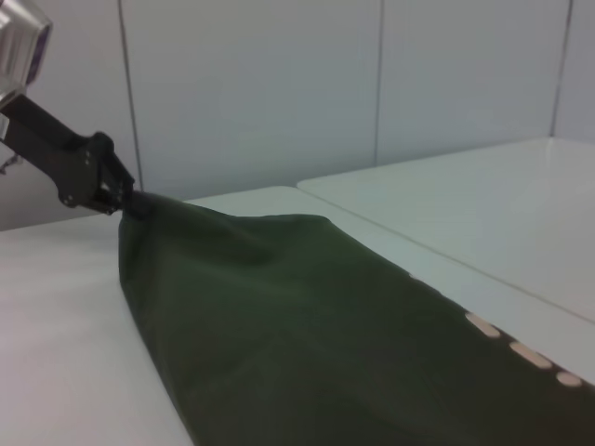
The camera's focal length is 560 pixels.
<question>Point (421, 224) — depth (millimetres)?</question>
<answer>669 millimeters</answer>
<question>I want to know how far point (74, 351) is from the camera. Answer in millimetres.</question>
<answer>423 millimeters</answer>
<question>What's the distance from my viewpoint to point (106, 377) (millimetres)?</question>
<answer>391 millimeters</answer>
